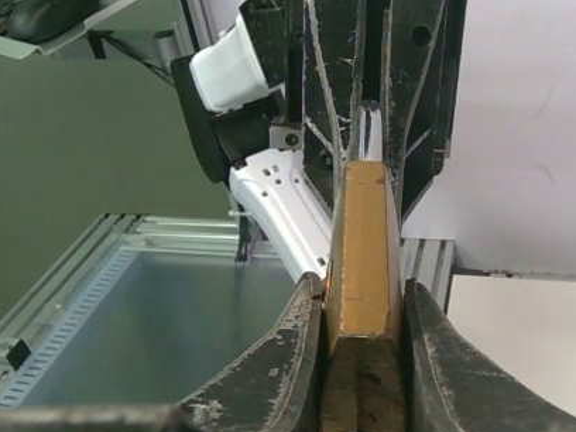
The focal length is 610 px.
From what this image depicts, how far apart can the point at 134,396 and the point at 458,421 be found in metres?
0.701

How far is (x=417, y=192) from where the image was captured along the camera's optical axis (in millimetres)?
241

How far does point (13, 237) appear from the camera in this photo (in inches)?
57.48

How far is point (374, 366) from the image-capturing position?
0.108 meters

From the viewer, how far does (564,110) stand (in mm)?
677

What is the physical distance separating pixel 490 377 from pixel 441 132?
176mm

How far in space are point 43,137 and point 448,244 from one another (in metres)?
0.827

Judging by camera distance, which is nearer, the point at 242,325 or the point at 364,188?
the point at 364,188

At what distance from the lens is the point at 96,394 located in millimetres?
730

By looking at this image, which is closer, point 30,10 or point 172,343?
point 30,10

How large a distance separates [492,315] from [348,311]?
65.4 centimetres

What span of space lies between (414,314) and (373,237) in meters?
0.017

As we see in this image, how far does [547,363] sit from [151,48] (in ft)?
1.953

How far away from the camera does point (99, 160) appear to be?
1225mm

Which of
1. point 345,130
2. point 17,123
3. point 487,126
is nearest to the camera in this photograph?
point 345,130

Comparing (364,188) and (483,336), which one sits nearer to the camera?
(364,188)

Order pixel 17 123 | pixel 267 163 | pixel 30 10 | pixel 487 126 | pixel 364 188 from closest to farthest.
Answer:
pixel 364 188 → pixel 267 163 → pixel 30 10 → pixel 487 126 → pixel 17 123

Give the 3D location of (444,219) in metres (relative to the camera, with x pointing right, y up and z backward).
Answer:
(0.217, -0.005, -0.823)

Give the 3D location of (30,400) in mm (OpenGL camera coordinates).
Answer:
(-292, -213, -743)

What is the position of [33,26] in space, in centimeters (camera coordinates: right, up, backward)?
(-24.6, 18.6, -63.9)

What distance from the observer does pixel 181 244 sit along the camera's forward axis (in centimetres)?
94.4

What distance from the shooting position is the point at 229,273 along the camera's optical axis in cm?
86.9

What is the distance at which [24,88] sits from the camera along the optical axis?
3.886 feet
